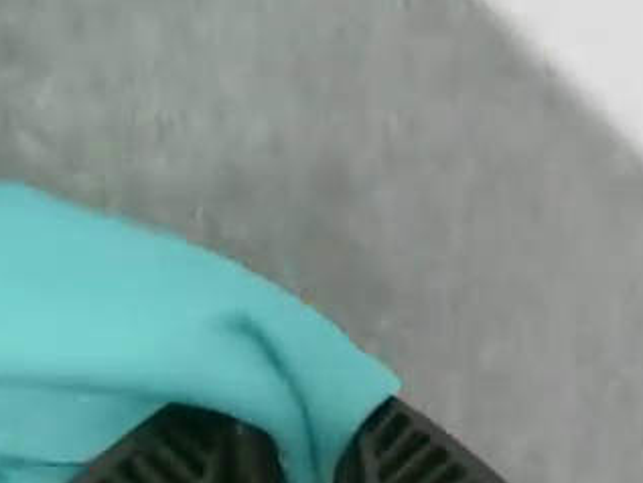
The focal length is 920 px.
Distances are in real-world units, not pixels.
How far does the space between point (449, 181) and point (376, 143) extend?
0.146 feet

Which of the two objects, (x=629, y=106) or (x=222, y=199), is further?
(x=629, y=106)

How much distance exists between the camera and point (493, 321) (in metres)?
0.433

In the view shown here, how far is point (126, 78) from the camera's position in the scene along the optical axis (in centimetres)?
34.7

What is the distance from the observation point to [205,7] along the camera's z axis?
373 mm

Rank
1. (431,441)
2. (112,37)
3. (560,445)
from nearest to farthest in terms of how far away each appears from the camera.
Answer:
(431,441), (112,37), (560,445)

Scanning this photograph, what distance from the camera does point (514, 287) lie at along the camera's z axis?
0.445 metres

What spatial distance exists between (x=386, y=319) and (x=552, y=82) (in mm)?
175

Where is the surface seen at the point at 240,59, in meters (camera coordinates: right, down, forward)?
(-0.033, -0.074, 0.377)

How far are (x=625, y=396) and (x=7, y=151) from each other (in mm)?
329

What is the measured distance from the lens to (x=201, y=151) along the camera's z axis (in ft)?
1.181

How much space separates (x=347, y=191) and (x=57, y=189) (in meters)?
0.127

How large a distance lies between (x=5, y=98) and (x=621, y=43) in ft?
0.974

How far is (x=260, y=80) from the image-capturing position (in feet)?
1.252

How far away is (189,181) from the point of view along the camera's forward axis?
355 millimetres

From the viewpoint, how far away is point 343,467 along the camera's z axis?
0.386ft

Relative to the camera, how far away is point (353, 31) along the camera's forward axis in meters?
0.414

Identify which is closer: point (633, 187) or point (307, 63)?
point (307, 63)

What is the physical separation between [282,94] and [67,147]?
97 millimetres

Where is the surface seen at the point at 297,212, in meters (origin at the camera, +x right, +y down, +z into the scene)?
(-0.010, -0.012, 0.380)

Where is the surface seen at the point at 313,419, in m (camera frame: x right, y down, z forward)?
(-0.001, 0.023, 0.121)

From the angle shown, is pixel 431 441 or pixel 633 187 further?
pixel 633 187

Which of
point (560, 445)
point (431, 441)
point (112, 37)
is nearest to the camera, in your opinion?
point (431, 441)
